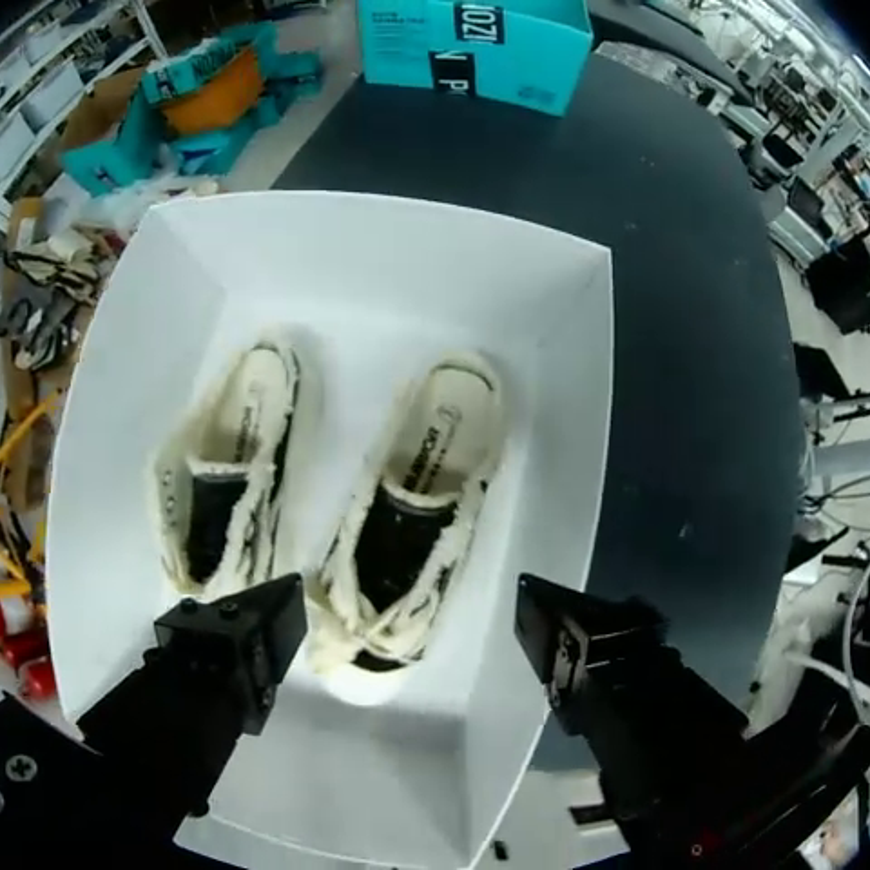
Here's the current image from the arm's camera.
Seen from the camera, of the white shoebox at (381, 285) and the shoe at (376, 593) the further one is the white shoebox.
